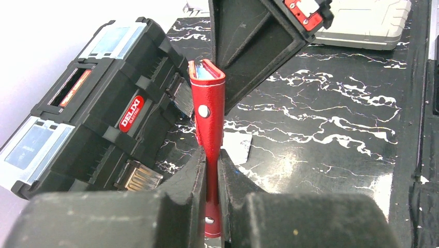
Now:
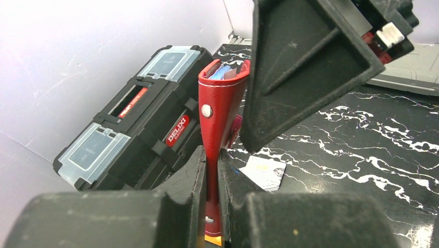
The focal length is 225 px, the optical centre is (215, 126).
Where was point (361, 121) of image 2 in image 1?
[321, 83]
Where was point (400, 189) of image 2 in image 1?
[362, 144]
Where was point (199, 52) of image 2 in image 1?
[145, 24]
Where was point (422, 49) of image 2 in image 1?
[373, 4]
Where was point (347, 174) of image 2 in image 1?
[312, 137]
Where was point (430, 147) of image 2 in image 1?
[386, 100]
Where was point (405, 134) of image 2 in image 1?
[363, 90]
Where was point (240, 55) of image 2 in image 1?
[197, 28]
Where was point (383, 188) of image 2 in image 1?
[346, 146]
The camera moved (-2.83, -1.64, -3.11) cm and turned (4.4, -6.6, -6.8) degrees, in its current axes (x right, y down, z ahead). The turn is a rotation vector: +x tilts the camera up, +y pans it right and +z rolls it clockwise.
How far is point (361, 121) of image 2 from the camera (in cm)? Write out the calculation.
Same point in image 1: (321, 83)
Lens distortion: small
Corrected for the turn = (321, 83) rotated by (-4.4, 6.6, 6.8) degrees = (357, 114)
Shift in y = 114 − 121 = -7 px, too small to triangulate
Estimated depth ≈ 49.7 cm
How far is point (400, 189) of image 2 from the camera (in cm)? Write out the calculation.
Same point in image 1: (362, 144)
Lens distortion: small
Corrected for the turn = (362, 144) rotated by (-4.4, 6.6, 6.8) degrees = (400, 185)
Shift in y = 185 − 189 = -4 px, too small to triangulate
Estimated depth ≈ 39.2 cm
